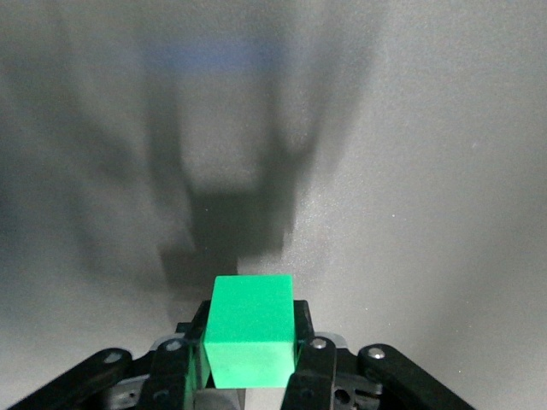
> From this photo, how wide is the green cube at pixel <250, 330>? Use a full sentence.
The true width of the green cube at pixel <250, 330> is 35 mm.
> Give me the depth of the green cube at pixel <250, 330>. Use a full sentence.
Seen from the camera, the green cube at pixel <250, 330> lies at a depth of 128 mm.
